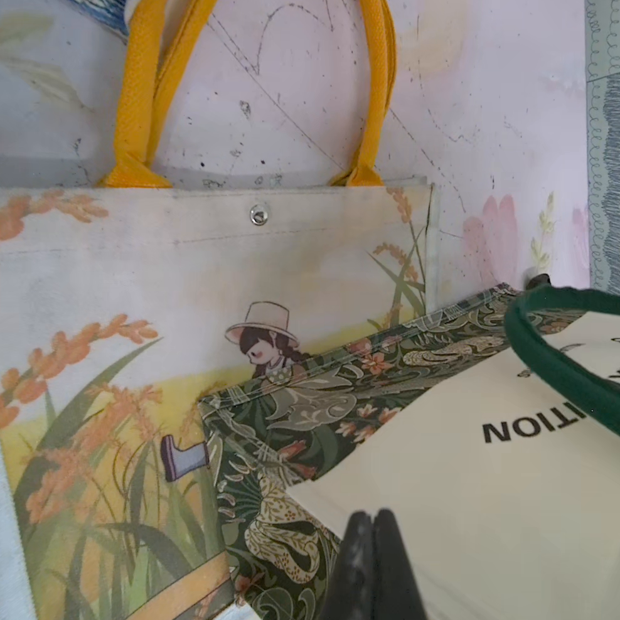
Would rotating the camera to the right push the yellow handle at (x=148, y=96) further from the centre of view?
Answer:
Yes
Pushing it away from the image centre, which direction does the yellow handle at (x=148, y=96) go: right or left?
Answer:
Left
